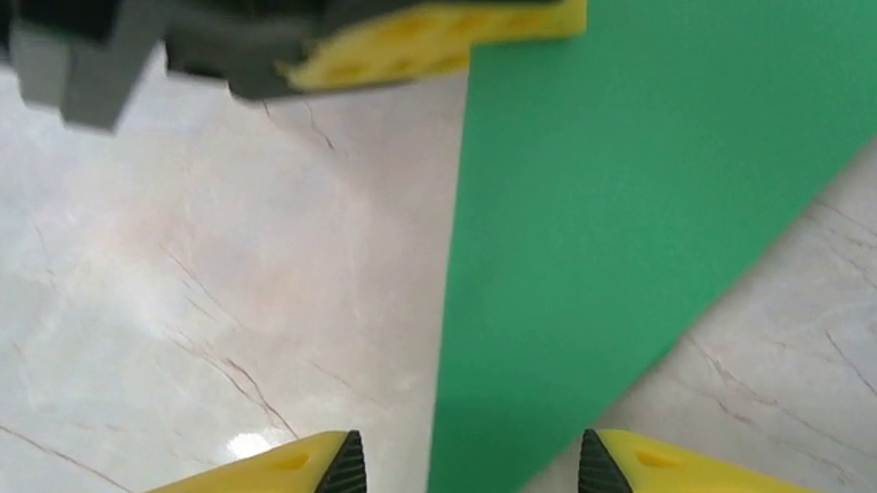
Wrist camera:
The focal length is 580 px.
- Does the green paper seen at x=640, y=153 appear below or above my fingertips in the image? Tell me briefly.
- In the image, the green paper seen at x=640, y=153 is above the fingertips.
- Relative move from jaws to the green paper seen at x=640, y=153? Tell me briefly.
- 3.7 cm right, 3.4 cm up and 5.5 cm forward in the hand's frame.
